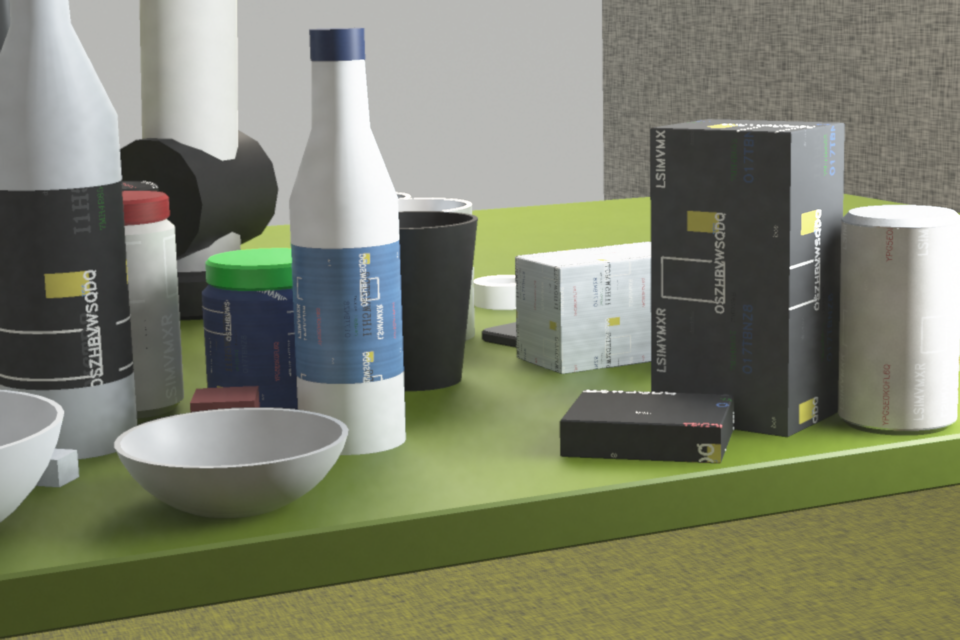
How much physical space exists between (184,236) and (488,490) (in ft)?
1.776

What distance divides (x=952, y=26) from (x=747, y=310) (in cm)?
405.8

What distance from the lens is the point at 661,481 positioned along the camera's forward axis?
2.870 ft

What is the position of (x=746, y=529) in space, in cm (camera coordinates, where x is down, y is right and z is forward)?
(37.2, 47.3, 300.8)

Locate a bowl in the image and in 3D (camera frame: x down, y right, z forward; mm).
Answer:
(232, 447), at (67, -130, 891)

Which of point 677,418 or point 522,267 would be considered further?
point 522,267

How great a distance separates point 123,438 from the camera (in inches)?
33.27

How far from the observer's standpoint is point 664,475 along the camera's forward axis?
88.0 cm

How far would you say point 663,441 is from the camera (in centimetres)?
90.3

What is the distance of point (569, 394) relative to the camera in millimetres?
1061

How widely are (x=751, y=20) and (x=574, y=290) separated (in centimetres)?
461.1

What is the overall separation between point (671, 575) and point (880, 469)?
1.887 meters

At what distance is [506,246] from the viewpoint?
1686 mm

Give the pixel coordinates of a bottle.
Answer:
(346, 257)

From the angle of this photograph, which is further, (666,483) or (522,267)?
(522,267)

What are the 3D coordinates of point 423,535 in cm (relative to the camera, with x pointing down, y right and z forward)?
(10.5, -2.8, 82.6)

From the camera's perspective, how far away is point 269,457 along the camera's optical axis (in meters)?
0.886

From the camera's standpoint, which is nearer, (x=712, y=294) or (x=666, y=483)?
(x=666, y=483)

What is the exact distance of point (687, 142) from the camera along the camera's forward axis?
0.953 metres
